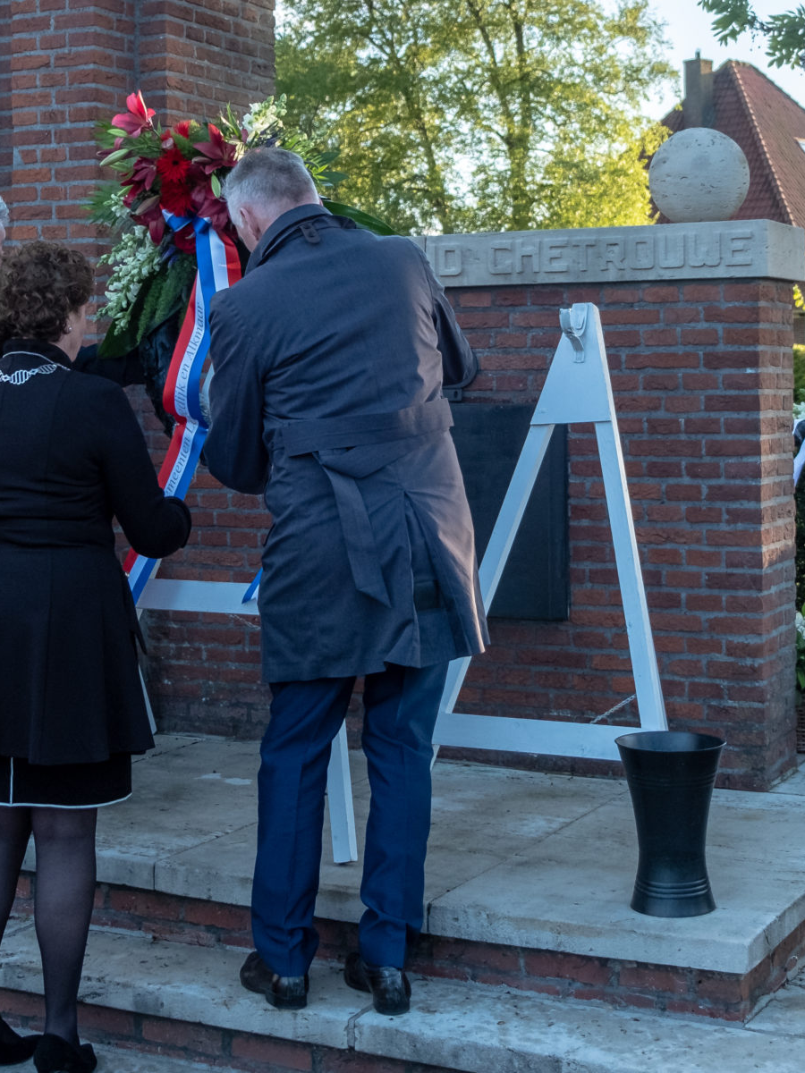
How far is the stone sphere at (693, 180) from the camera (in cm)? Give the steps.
Endpoints: (649, 174), (749, 174)
Physical span ~ 31.2 cm
Apparent span = 749 - 649 = 100 px
Focal length ~ 1520 px
Distance from the camera = focal length * physical span / apparent span = 1520 * 31.2 / 100 = 474.2 cm
